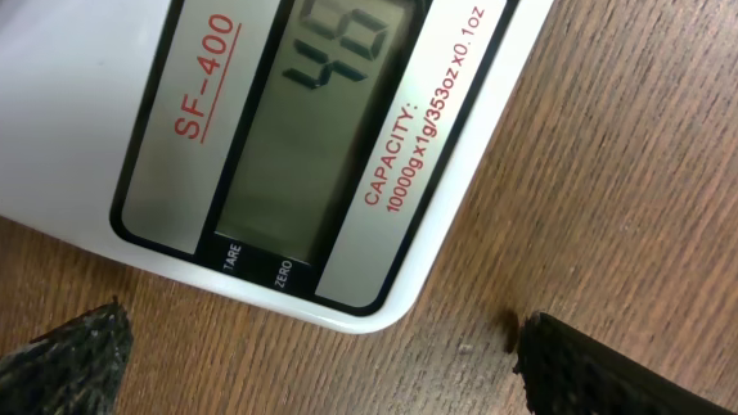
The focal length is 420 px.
Prompt: lateral delta fingertips to the white digital kitchen scale at (216, 111)
Response: Left by 2.0 centimeters

Prompt: Up or down, in the image from the gripper's camera, to point the fingers at the white digital kitchen scale at (216, 111)?
1: up
2: down
Response: 1: up

